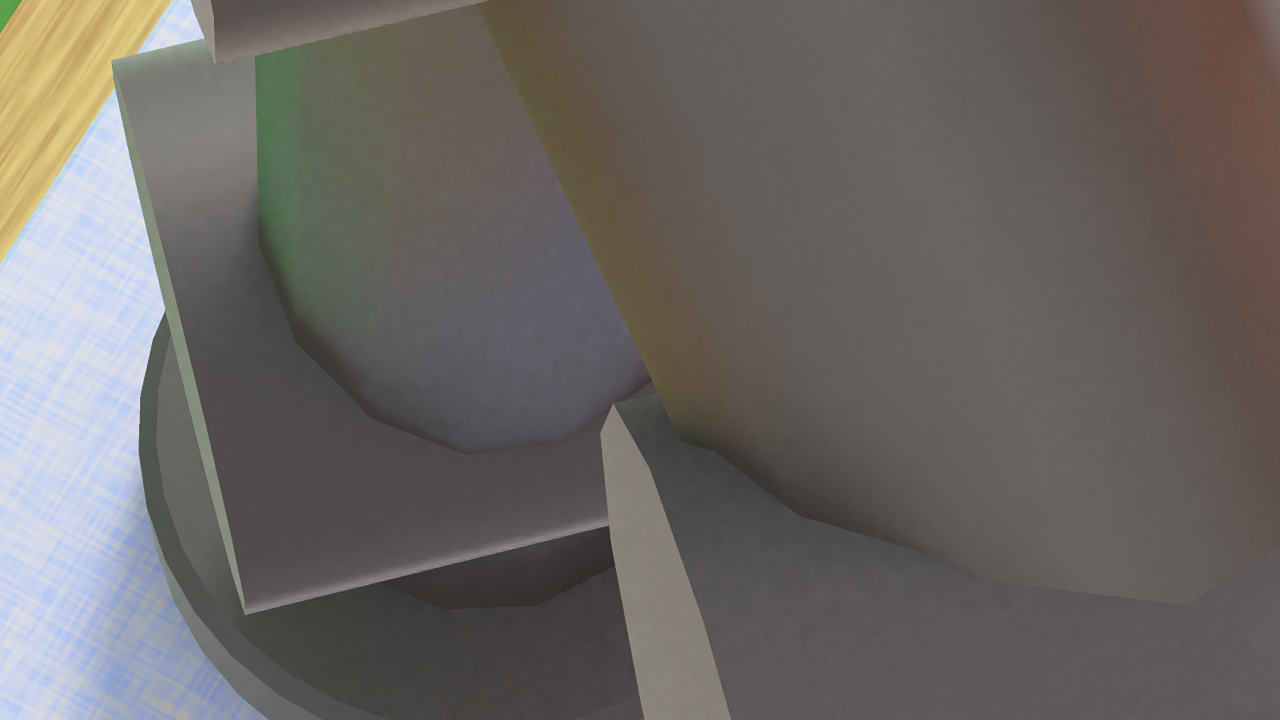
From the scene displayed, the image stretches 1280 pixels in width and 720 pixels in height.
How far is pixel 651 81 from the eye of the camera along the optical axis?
0.586m

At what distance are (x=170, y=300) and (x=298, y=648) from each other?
109 mm

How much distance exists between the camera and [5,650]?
118.2cm

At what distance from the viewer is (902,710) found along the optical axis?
23.32 inches

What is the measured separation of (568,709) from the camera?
1.142m

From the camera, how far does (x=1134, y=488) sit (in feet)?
1.944

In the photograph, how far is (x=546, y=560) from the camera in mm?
1126

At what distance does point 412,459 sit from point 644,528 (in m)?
0.406

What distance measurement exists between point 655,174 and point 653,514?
0.153 ft

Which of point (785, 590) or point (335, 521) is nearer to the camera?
point (785, 590)

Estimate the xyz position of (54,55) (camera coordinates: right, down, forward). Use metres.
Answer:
(-0.225, -0.117, 2.160)

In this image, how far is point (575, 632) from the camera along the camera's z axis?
1.148 meters

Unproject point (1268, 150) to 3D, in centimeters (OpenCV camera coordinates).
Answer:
(6.7, -2.2, 59.7)

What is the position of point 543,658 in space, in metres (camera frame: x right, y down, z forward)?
(-0.020, 0.061, 1.146)

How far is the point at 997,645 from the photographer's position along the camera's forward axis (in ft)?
1.952

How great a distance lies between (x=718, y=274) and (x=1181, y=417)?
0.168 ft

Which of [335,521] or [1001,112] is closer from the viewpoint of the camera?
[1001,112]

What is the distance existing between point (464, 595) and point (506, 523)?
3.31 inches

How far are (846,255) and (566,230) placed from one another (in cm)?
24.3

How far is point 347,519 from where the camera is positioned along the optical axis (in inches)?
41.13
